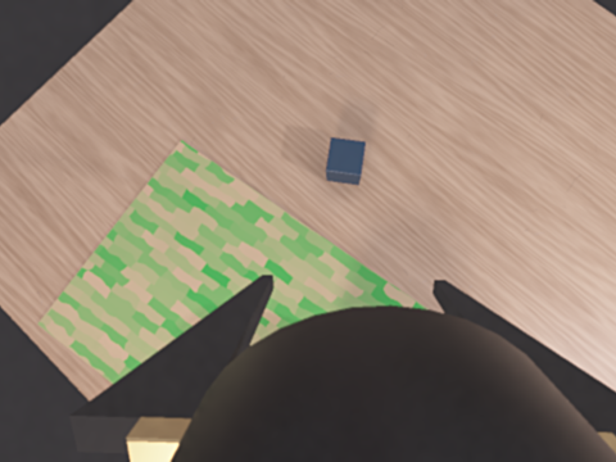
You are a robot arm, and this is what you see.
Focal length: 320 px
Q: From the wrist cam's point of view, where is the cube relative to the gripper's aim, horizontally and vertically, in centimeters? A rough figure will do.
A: 0cm left and 5cm up should do it.
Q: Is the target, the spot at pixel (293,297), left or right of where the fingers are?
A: Left!
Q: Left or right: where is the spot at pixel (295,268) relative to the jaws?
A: Pretty sure it's left.
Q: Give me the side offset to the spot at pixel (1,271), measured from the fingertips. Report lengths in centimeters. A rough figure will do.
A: 32cm left, approximately.
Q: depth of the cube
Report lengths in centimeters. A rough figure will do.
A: Close to 27cm.
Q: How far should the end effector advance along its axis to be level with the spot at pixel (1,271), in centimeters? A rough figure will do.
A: Approx. 13cm.
